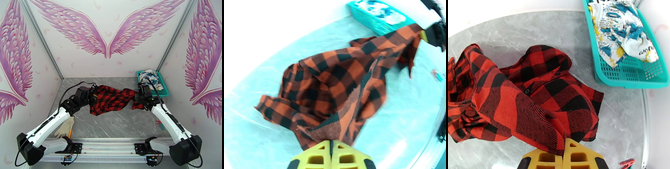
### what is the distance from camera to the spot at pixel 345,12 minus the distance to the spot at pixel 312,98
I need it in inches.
8.2 inches.

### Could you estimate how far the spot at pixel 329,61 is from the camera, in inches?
12.0 inches.

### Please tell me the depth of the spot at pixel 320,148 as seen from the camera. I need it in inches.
3.0 inches.

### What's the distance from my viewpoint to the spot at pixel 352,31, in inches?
20.5 inches.

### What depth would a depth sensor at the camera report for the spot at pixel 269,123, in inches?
13.3 inches.

